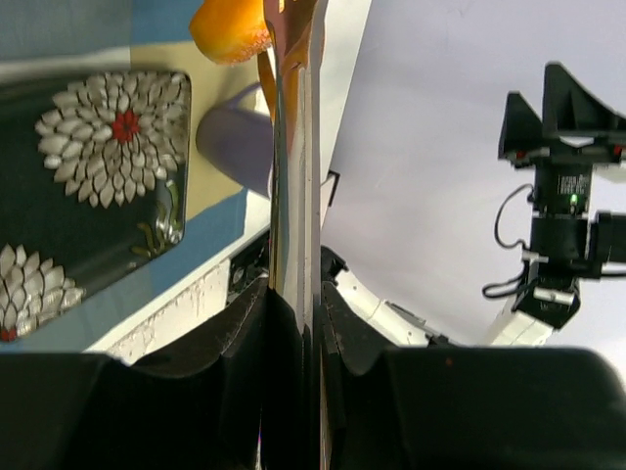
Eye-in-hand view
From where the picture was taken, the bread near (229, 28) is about 9 in away.
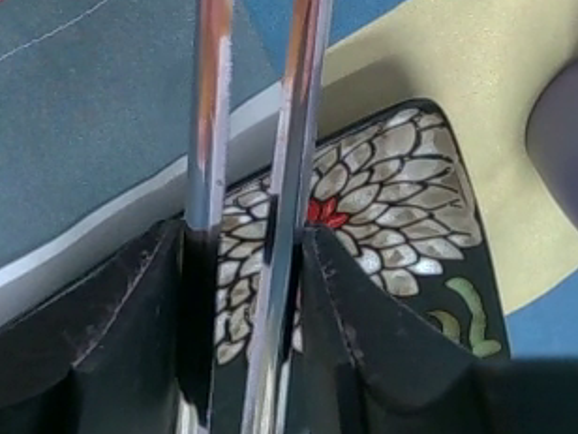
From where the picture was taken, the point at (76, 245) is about 9 in away.
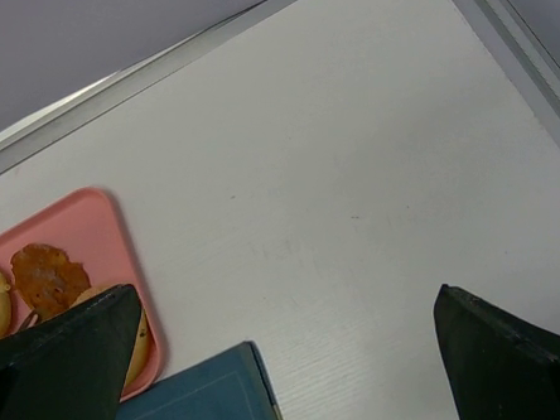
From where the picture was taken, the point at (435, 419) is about 15 in away.
